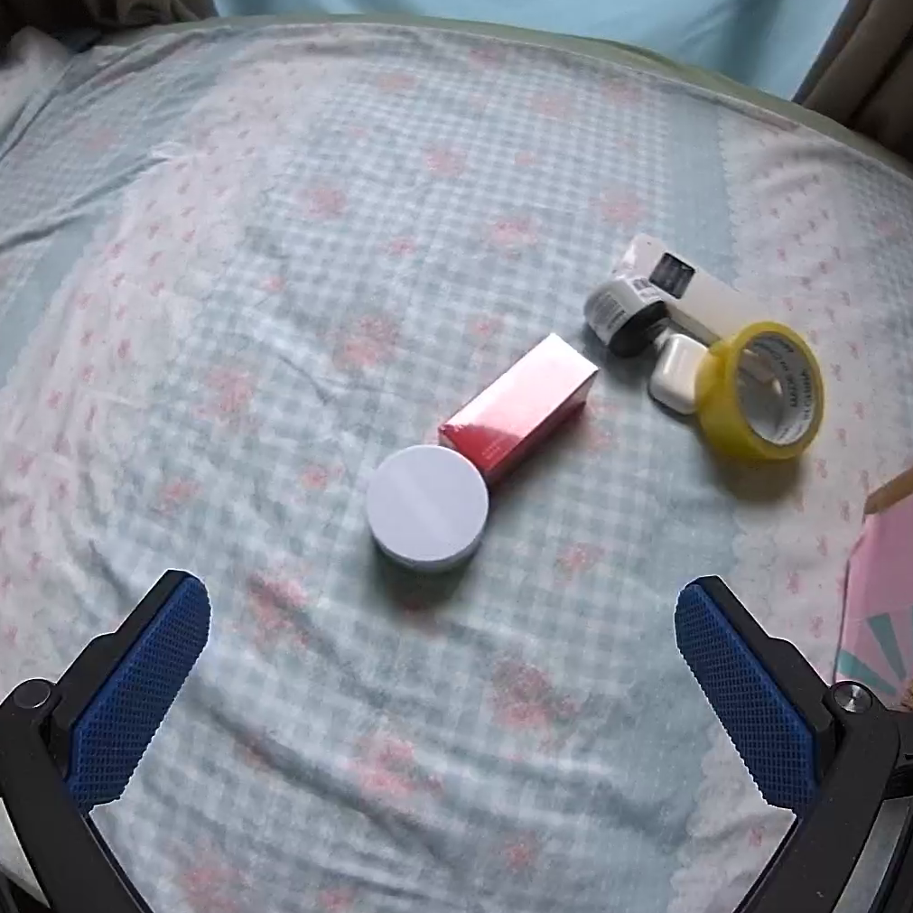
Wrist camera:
> What's the white round jar seen at (x=429, y=508)'s width?
Somewhere near 70mm.
> Pick the farther one: the cardboard box seen at (x=896, y=590) or the white remote seen at (x=688, y=284).
It's the white remote.
> Need the farther of the white round jar seen at (x=429, y=508) and the small white case seen at (x=676, y=369) from the camera.
The small white case is farther.
> Tell me how far into the scene the red box seen at (x=519, y=411) sits, measured from the camera.
About 330mm.
> From the camera, how far is the yellow tape roll seen at (x=764, y=389)?
Its depth is about 385mm.
> Give an estimate of the distance between the black-and-white jar seen at (x=622, y=311) and the red box seen at (x=519, y=411).
Looks like 109mm.
